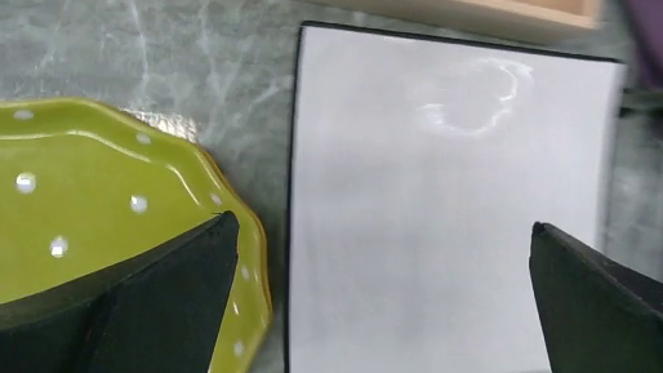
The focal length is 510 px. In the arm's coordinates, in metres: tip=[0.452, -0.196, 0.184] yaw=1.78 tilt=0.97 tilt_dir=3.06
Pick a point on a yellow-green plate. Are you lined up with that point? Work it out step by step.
Yellow-green plate: pixel (93, 187)
Where the gripper would land, going straight down: (293, 209)
Error right in the picture ≈ -0.097 m
Error up in the picture ≈ 0.011 m
Picture right, in the arm's axes = (cos(yaw), sin(yaw)) = (cos(1.78), sin(1.78)) = (-0.208, 0.978)
Picture up, in the arm's axes = (-sin(yaw), cos(yaw)) = (-0.978, -0.208)
Move = error right × picture right + error up × picture up = -0.097 × (-0.208, 0.978) + 0.011 × (-0.978, -0.208) = (0.009, -0.097) m
New position = tip + move = (0.452, -0.196) + (0.009, -0.097) = (0.461, -0.293) m
Length of the move = √(0.009² + (-0.097)²) = 0.097 m
Lined up (within 0.02 m)? 0.097 ≥ 0.02, so no
